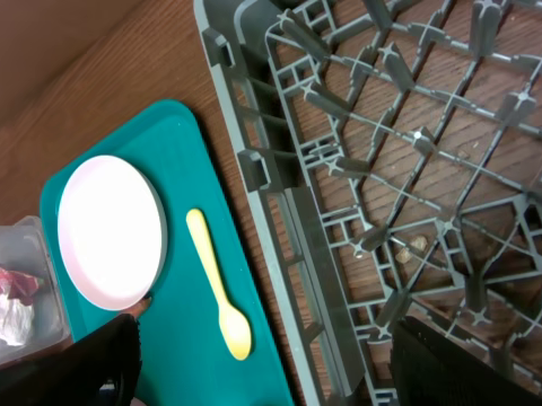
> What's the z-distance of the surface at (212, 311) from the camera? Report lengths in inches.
15.3 inches
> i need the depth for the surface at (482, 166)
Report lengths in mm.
245 millimeters
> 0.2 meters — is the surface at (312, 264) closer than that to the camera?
No
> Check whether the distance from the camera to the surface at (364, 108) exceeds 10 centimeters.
Yes
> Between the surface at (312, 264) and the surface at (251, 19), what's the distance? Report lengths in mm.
207 millimeters
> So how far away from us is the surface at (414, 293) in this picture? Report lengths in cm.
28.6 centimeters
